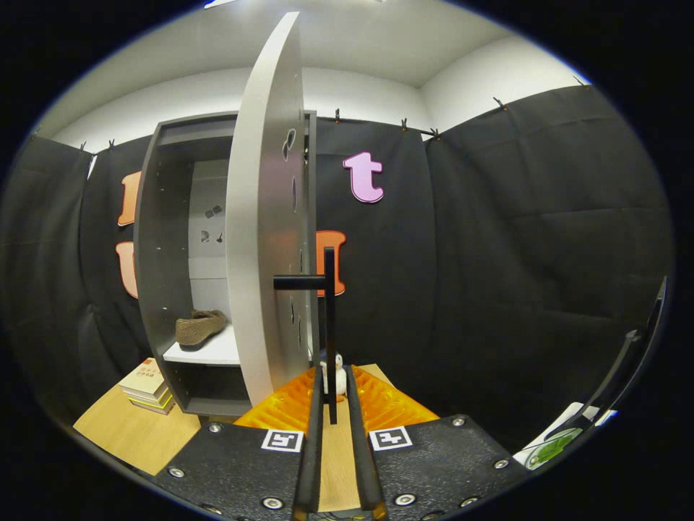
Input: From where this photo was taken, how far away is the shoe seen at (x=200, y=326) (m)? Reply in plain English.
Output: I'd estimate 0.430 m.
Input: From where this photo was taken, how far away is the point at (x=504, y=305) (m)? Reply in plain English.
Output: I'd estimate 0.799 m.
Input: From where this photo was taken, how far away is the point at (x=205, y=331) (m)? Reply in plain English.
Output: I'd estimate 0.445 m.
Input: From where this photo was taken, how far away is the point at (x=314, y=98) (m)? Reply in plain English.
Output: I'd estimate 0.923 m.
Input: From where this photo was taken, how far away is the point at (x=423, y=171) (m)? Reply in plain English.
Output: I'd estimate 1.001 m.
Input: From where this photo was taken, how far away is the point at (x=358, y=199) (m)? Reply in plain English.
Output: I'd estimate 0.922 m.
